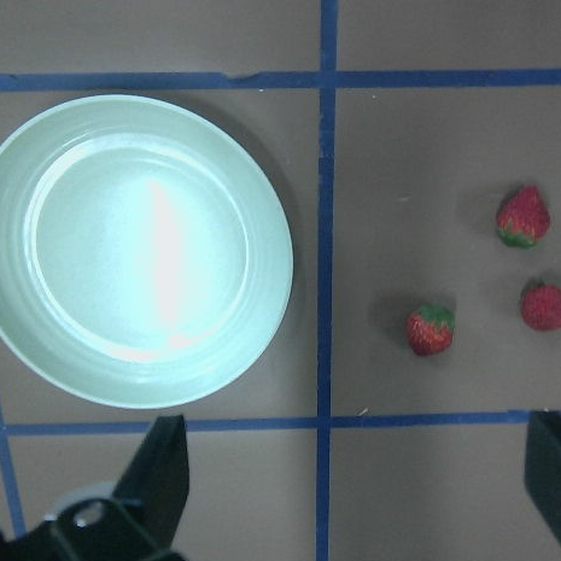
Which side of the small red strawberry at x=432, y=322 do I nudge, right or left, so it ends up farther from the middle of the image? Left
If one were laid flat on top of the other, which could end up completely hidden from above, the small red strawberry at x=432, y=322 or the plate at x=129, y=241? The small red strawberry
Gust hitting the plate at x=129, y=241 on its outward-facing side: would it move right or left in the photo? Right
